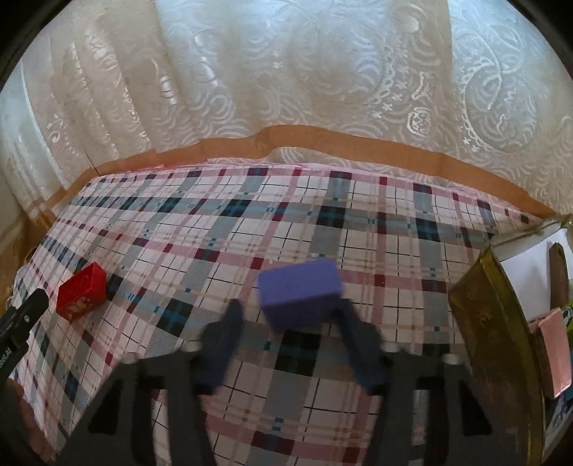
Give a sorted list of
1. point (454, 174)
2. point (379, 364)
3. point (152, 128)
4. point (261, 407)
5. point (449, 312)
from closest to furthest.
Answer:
1. point (379, 364)
2. point (261, 407)
3. point (449, 312)
4. point (454, 174)
5. point (152, 128)

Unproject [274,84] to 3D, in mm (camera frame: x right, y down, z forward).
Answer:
(-15, -170, 185)

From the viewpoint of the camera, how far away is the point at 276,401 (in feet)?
0.311

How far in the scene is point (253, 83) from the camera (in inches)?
7.11

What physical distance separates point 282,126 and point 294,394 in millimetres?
249

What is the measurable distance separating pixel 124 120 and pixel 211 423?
374mm

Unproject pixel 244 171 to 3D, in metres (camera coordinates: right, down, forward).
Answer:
(-0.048, -0.082, 0.226)

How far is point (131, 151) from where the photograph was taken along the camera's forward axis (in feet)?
0.866

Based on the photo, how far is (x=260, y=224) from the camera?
176 millimetres

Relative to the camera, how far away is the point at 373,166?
20.7 centimetres

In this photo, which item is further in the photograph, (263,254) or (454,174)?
(454,174)

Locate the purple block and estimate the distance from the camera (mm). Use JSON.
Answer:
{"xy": [299, 294], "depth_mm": 96}

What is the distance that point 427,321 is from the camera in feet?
0.370

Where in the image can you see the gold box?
[491, 315]

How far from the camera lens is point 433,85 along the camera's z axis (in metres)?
0.122

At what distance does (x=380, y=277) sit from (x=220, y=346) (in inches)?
4.28

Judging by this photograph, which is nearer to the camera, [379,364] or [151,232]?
[379,364]

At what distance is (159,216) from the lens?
0.199 metres

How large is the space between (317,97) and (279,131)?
0.204 feet
